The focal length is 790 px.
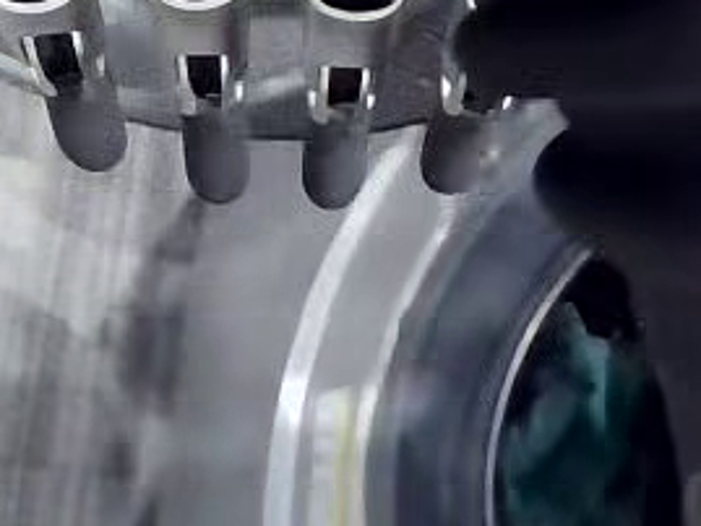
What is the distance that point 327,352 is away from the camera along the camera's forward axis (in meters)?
0.452

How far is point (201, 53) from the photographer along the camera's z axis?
0.527 feet

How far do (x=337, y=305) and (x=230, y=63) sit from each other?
296mm

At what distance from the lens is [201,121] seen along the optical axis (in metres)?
0.174

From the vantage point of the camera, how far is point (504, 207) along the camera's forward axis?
1.281 ft

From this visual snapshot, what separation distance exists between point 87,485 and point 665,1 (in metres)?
0.588

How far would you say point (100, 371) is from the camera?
600mm

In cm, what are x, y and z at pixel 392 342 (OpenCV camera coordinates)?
(2.2, 4.3, 41.6)

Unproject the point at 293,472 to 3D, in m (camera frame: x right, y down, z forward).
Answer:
(-0.034, 0.122, 0.449)

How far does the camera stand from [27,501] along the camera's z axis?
1.803ft

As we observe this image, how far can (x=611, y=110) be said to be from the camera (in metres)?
0.072

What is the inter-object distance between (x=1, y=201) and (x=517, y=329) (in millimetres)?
397

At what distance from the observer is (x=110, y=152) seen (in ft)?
0.577

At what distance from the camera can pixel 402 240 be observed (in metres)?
0.426

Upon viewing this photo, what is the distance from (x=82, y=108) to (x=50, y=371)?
46.5 centimetres

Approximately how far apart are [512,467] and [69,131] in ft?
0.995

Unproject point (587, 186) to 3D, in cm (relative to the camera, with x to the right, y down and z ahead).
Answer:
(2.5, -0.8, 8.2)

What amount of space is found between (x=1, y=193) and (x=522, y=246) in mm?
396
